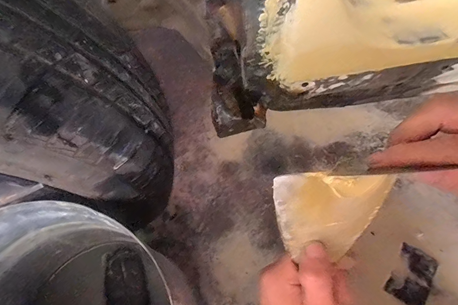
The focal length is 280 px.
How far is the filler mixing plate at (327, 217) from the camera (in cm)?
21.9
